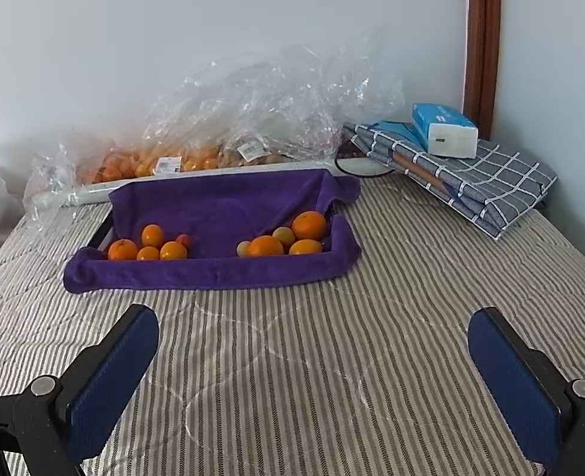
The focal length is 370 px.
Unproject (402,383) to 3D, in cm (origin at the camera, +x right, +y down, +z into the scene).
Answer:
(9.4, 13.0, 29.5)

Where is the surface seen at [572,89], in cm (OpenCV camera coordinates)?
(44.5, -22.6, 42.3)

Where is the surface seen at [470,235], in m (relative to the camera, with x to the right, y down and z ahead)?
(0.235, 0.000, 0.448)

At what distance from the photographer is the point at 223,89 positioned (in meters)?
0.636

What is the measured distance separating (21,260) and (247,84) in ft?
1.662

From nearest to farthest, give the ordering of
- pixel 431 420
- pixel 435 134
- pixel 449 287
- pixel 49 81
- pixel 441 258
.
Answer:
pixel 431 420, pixel 449 287, pixel 441 258, pixel 435 134, pixel 49 81

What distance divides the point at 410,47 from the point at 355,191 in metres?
0.357

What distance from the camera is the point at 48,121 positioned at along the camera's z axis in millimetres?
640

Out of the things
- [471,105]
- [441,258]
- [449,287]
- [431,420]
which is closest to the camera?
[431,420]

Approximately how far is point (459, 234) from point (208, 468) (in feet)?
1.309

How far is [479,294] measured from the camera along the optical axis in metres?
0.363

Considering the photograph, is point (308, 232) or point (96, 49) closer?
point (308, 232)

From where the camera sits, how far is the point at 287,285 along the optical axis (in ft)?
1.337

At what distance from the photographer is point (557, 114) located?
1.562 ft

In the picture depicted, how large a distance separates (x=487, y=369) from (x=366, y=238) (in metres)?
0.375

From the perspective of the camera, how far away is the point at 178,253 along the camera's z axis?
16.95 inches

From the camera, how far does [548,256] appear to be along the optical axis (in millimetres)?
394

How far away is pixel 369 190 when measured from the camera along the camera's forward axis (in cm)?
56.0

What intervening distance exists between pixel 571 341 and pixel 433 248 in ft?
0.679

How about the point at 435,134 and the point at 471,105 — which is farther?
the point at 471,105

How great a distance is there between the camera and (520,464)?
21.1 cm

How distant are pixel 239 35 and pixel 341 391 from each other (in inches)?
23.69

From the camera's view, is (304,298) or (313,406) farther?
(304,298)
